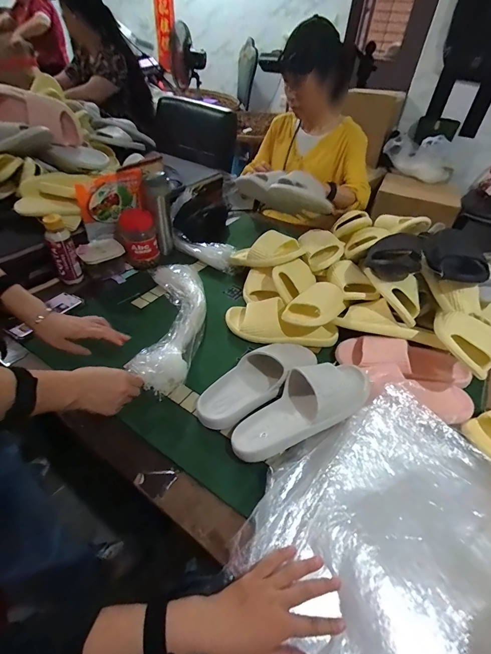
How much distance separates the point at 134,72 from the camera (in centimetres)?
155.7

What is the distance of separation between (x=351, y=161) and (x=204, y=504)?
3.452ft

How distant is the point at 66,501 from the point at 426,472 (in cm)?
106.6

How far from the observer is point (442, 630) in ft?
1.19

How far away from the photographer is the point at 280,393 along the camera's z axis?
0.59m

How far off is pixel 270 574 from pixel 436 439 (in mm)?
323

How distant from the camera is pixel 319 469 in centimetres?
48.1

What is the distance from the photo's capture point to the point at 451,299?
638 mm

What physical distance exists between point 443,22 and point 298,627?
246.9 centimetres

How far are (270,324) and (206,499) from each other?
363 millimetres

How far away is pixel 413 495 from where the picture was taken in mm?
468

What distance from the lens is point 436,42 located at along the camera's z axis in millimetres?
1708

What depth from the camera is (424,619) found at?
370 mm

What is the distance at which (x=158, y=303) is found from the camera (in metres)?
0.80

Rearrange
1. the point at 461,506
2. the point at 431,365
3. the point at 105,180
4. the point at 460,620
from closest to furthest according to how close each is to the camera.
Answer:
the point at 460,620 → the point at 461,506 → the point at 431,365 → the point at 105,180

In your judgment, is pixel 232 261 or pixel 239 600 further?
pixel 232 261

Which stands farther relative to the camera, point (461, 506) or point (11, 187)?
point (11, 187)

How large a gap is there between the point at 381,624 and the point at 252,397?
0.33 meters

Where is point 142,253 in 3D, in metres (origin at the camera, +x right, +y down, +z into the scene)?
(-0.278, -0.198, 0.877)

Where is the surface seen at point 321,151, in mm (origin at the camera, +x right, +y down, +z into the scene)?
(259, -594, 1102)

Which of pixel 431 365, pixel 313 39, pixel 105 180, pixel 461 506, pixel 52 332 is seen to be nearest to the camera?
pixel 461 506

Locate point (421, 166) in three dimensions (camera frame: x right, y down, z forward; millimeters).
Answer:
(985, -903, 1822)

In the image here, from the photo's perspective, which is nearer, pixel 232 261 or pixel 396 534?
pixel 396 534
